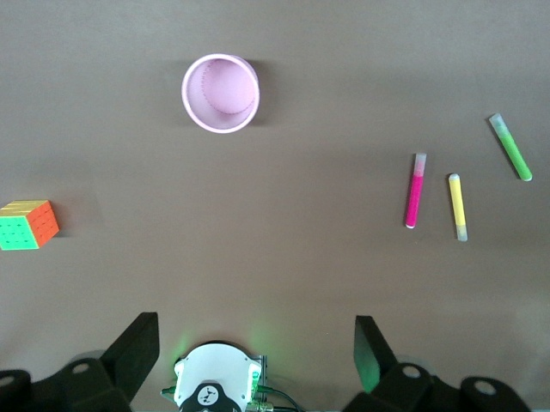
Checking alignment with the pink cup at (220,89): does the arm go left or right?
Left.
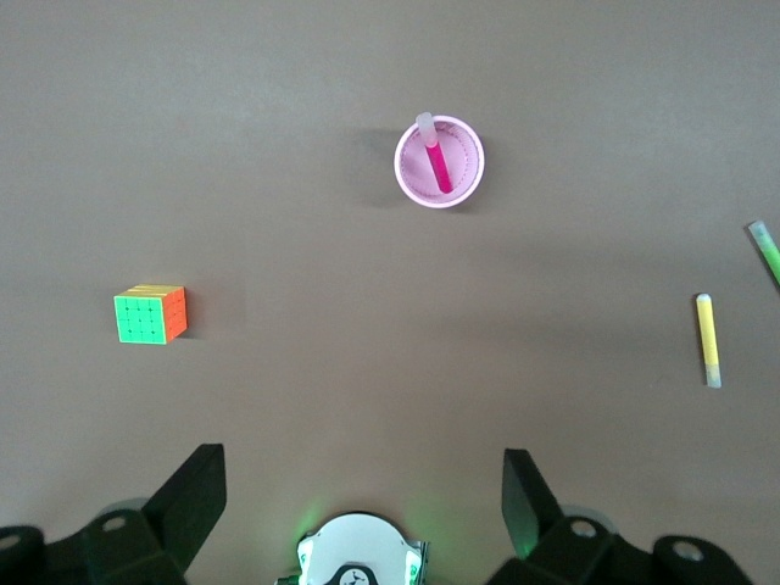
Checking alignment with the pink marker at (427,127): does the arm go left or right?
Right.
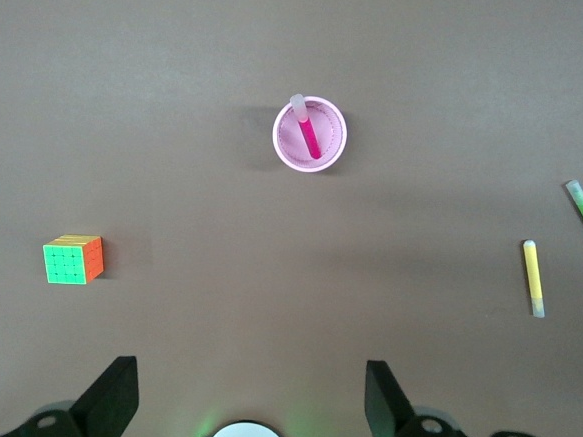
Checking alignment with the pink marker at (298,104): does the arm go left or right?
Right.
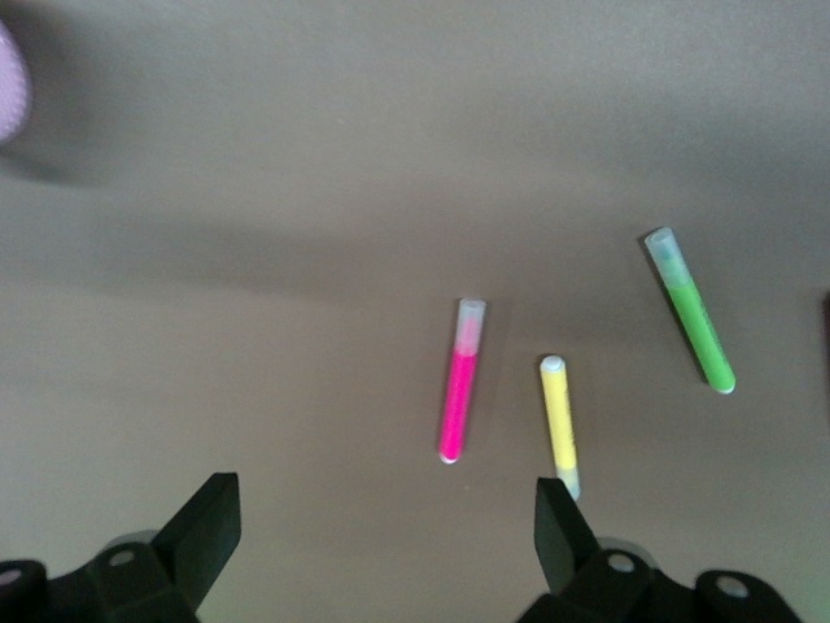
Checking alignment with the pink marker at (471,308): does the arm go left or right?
Right.
